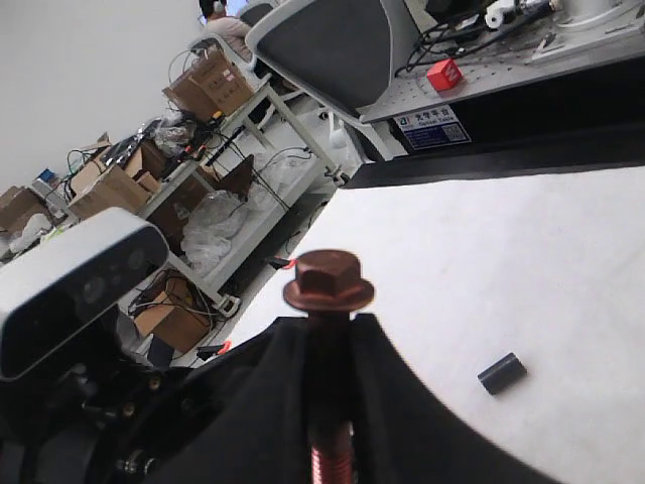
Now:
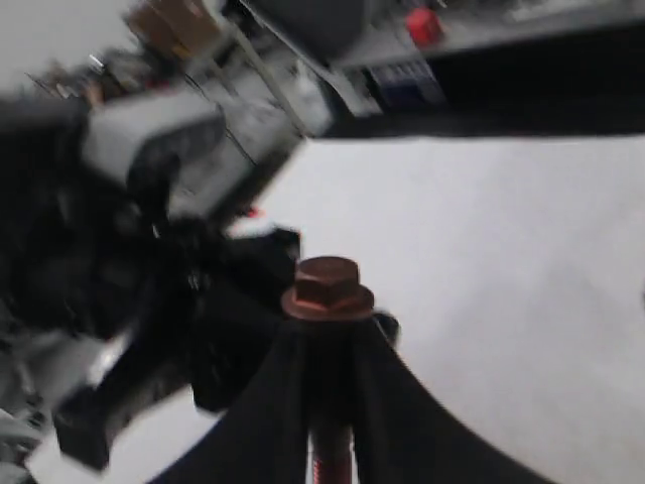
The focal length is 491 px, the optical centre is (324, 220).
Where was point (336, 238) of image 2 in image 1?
[470, 383]
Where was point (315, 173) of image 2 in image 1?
[441, 313]
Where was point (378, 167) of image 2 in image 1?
[505, 305]
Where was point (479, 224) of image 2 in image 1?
[628, 367]
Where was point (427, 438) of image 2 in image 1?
on the gripper
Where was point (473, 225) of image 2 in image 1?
[621, 368]
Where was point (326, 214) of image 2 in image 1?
[456, 356]
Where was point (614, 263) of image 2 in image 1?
out of view
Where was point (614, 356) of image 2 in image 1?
out of view
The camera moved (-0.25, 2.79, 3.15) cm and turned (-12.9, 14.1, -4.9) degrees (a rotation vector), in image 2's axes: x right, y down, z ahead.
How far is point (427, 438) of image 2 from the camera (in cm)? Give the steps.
Match in image 1: it moves with the camera, so can't triangulate
Depth ~ 7.3 cm
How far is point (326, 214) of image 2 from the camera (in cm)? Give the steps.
Match in image 1: (456, 356)
Lens distortion: small
Corrected for the turn = (456, 356) rotated by (12.9, -14.1, 4.9) degrees = (323, 244)
Parallax in y = 244 - 214 = 30 px
Pixels from centre = 244 - 220 = 24 px
Depth = (focal length * move down - pixels from centre * move ahead) / parallax = (491 * 2.79 - 24 * 3.15) / 30 = (1369.89 - 75.6) / 30 = 1294.29 / 30 = 43.1 cm
